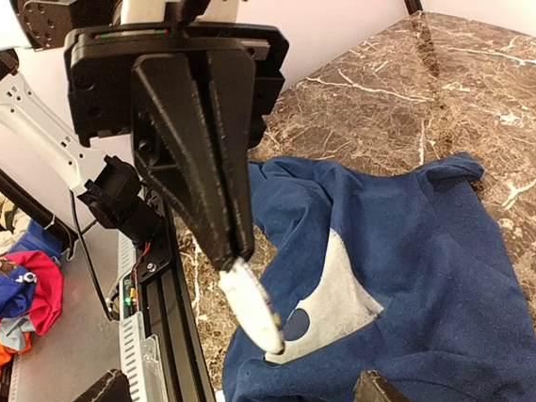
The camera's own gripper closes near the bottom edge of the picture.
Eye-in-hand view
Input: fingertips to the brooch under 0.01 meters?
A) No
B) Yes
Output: A
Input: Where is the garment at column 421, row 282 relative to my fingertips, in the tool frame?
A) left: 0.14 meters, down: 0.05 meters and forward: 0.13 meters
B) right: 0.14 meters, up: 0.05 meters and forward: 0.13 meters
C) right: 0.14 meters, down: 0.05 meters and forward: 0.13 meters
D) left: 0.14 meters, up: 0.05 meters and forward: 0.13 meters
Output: C
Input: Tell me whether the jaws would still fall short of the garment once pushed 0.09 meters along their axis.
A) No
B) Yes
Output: B
